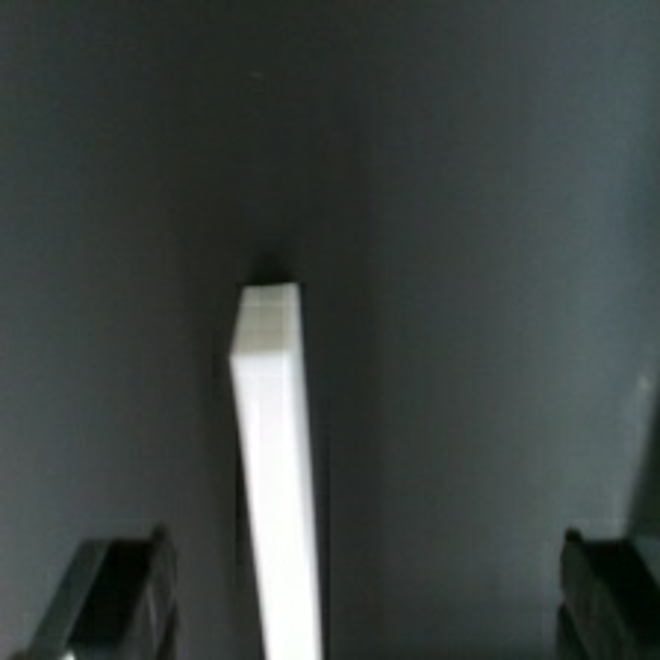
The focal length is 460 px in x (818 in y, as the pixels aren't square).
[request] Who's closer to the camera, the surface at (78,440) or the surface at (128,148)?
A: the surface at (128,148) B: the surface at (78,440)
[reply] A
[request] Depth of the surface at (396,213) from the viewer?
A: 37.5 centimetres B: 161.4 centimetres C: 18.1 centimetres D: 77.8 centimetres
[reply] C
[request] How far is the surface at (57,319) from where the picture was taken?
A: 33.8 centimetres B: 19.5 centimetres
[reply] B
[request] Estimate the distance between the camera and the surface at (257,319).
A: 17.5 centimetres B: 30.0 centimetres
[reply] A
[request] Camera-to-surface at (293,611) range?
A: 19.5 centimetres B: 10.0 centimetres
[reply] A
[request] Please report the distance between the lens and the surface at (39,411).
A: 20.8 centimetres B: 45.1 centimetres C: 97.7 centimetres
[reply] A
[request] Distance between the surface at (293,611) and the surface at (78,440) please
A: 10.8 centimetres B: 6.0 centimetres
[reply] A
